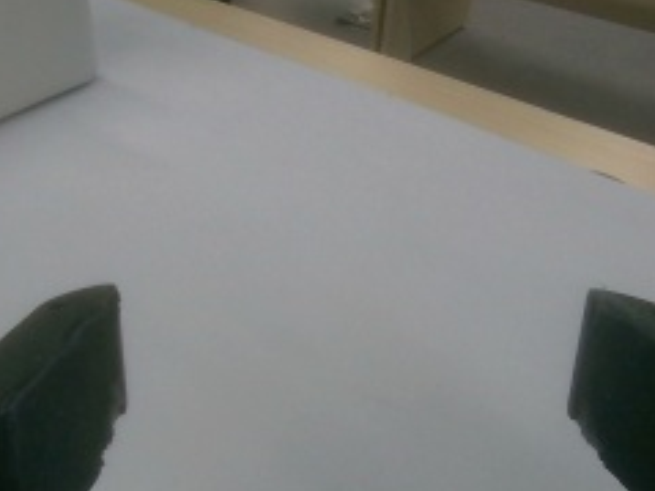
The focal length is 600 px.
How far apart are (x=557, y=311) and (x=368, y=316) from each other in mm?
89

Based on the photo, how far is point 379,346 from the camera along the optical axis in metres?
0.26

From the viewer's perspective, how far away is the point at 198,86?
0.43m

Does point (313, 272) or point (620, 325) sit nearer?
point (620, 325)

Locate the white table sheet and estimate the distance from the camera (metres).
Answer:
(330,223), 0.326 metres

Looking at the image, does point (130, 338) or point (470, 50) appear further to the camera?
point (470, 50)

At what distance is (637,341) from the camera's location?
85 millimetres

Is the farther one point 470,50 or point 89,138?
point 470,50

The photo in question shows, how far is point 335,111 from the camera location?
1.370 feet

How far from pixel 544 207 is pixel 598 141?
13.4cm

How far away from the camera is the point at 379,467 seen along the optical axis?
0.22 meters

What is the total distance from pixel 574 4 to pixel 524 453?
158.9 centimetres

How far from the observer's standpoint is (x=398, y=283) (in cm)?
29.3

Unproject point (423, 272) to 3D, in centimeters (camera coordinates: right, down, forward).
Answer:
(4.7, 1.4, 30.0)

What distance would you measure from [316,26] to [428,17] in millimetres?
435

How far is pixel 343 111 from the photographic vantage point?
418 millimetres

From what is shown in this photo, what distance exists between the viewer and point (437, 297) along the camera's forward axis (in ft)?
0.94

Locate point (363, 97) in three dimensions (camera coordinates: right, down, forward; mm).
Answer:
(25, -105, 433)
